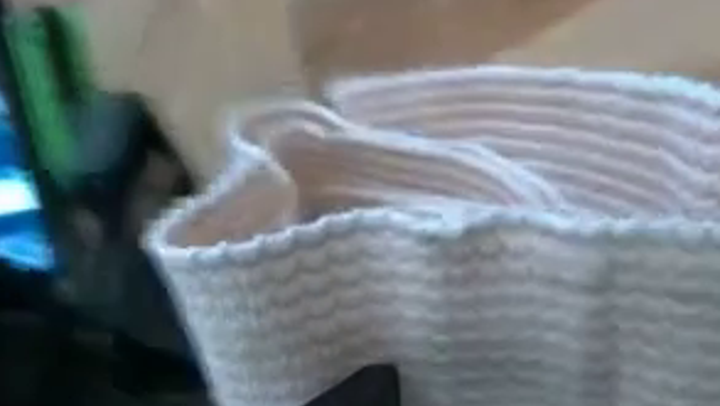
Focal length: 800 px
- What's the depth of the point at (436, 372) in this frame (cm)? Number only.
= 10.4
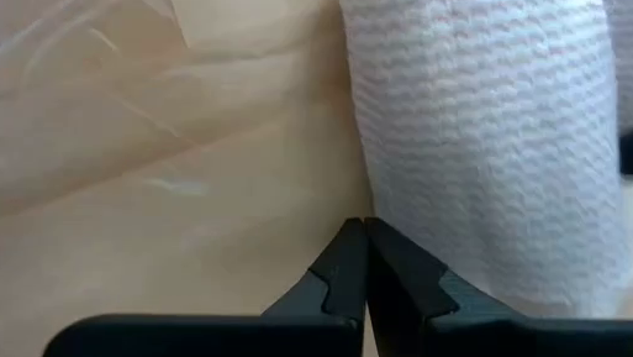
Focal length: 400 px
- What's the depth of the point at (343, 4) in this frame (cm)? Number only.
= 8.7
